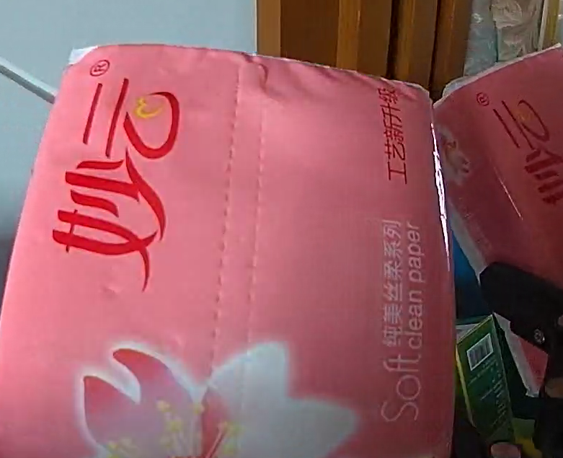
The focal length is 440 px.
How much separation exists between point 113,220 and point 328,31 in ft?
2.074

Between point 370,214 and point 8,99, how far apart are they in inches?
22.57

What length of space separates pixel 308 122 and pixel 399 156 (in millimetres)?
22

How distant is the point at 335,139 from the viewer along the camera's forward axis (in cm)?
9.7

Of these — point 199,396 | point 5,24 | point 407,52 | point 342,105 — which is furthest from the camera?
point 407,52

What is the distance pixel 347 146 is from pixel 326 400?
0.054 metres

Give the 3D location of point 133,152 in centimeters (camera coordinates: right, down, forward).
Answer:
(-3.0, -1.6, 8.8)

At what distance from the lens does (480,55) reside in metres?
0.869

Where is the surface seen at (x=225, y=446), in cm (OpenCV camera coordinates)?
(-0.9, 3.8, 7.0)

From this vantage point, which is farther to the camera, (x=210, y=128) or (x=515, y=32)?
(x=515, y=32)

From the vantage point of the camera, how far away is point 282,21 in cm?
57.7

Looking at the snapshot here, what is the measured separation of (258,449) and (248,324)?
2.3 centimetres

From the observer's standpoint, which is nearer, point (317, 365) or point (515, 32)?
point (317, 365)

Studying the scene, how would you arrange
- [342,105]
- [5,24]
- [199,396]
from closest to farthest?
[199,396]
[342,105]
[5,24]

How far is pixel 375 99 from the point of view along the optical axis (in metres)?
0.104

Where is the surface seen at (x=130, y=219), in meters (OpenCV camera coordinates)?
(-0.029, -0.002, 0.083)

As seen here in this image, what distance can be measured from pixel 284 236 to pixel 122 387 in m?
0.042

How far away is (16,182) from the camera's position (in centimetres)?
55.2

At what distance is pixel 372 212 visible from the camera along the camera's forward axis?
0.092 metres

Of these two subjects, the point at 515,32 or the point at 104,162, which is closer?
the point at 104,162

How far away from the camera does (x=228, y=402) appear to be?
7.3 cm

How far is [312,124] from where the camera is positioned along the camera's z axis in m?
0.098

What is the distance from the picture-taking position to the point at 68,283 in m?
0.076
